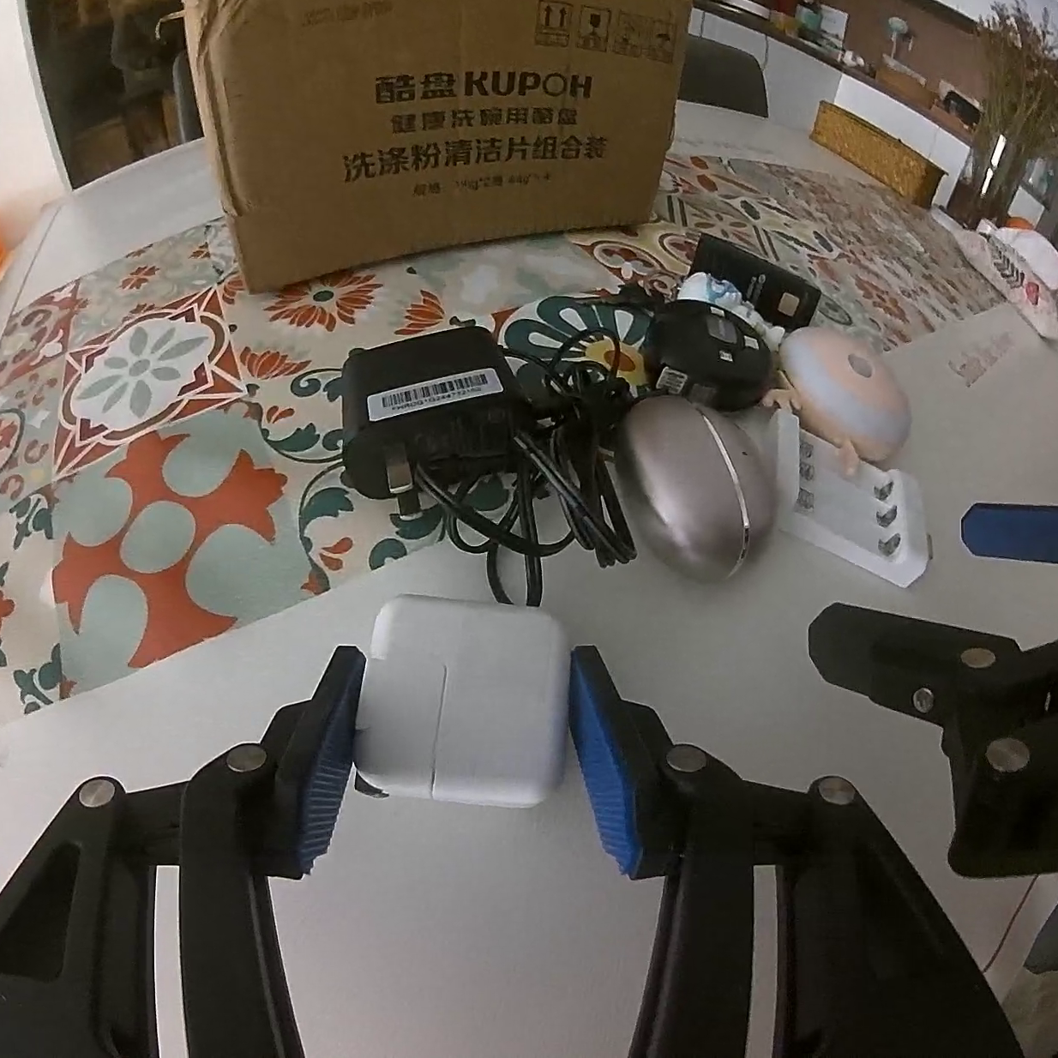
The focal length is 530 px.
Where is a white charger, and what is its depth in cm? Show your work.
Pixel: (463, 688)
Endpoints: (362, 691), (565, 713)
Size in pixels = √((565 - 362)² + (713 - 691)²) = 204 px
Actual size ≈ 4.1 cm
Depth = focal length · actual size / size in pixels = 530 · 4.1 / 204 = 10.7 cm
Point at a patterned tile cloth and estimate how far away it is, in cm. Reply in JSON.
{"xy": [159, 495], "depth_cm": 16.0}
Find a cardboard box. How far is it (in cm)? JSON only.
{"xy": [387, 107], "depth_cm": 16.0}
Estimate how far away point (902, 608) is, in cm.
14.3
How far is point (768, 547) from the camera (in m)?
0.16
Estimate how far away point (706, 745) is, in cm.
12.3
